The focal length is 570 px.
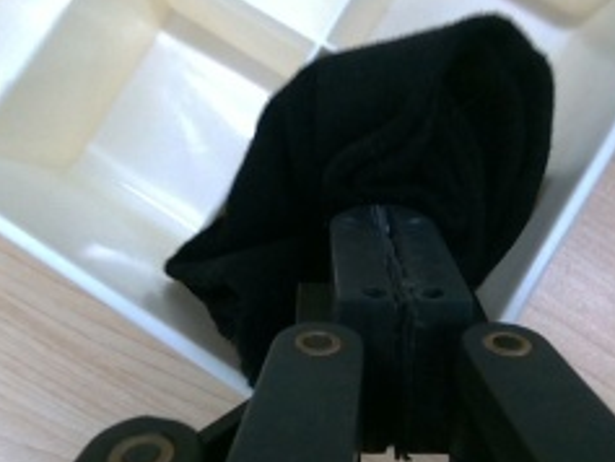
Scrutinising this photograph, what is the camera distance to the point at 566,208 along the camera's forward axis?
9.4 centimetres

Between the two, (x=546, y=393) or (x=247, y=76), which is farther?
(x=247, y=76)

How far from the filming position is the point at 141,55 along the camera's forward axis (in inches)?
6.82

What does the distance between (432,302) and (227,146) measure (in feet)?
0.366

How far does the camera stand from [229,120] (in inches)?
6.80

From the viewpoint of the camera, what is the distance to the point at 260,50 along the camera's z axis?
0.158 meters

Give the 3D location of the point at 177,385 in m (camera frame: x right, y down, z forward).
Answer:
(-0.039, 0.047, 0.174)

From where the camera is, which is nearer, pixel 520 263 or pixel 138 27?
pixel 520 263

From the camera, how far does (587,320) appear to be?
166 millimetres

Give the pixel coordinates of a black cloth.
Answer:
(403, 149)

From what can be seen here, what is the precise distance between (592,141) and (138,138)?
129mm

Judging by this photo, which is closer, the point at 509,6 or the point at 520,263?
the point at 520,263

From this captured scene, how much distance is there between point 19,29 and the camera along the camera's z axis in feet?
0.585

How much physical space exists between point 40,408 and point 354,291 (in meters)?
0.139

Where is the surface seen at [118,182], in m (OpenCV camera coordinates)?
(-0.057, -0.015, 0.174)

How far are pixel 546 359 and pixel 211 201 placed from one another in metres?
0.123

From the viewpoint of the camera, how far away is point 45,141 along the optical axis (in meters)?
0.153

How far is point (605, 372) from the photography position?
0.542 feet
